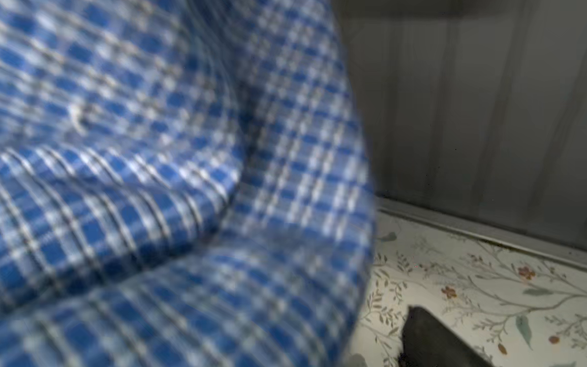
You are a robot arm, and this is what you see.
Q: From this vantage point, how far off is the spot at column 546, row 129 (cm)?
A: 41.8 cm
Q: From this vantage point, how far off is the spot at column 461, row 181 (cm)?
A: 51.5 cm
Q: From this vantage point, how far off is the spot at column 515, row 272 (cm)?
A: 48.0 cm
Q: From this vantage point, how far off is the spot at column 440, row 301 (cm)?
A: 46.5 cm
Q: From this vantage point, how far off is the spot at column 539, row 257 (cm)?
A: 49.7 cm
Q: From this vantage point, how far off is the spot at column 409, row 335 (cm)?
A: 10.6 cm
